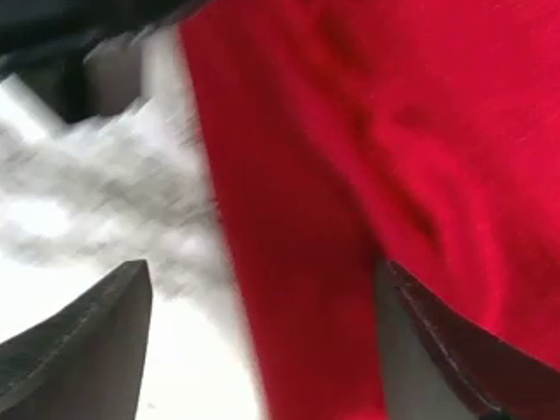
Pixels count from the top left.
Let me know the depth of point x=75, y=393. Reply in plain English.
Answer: Seen from the camera, point x=75, y=393 lies at a depth of 9.8 cm.
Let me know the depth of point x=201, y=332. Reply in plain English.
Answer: Seen from the camera, point x=201, y=332 lies at a depth of 19.4 cm.
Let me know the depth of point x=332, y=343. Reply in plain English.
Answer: Seen from the camera, point x=332, y=343 lies at a depth of 19.3 cm.
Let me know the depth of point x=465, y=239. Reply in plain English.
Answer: Seen from the camera, point x=465, y=239 lies at a depth of 18.1 cm.
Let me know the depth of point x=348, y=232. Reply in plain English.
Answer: Seen from the camera, point x=348, y=232 lies at a depth of 18.1 cm.
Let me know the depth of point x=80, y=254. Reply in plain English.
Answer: Seen from the camera, point x=80, y=254 lies at a depth of 18.5 cm.
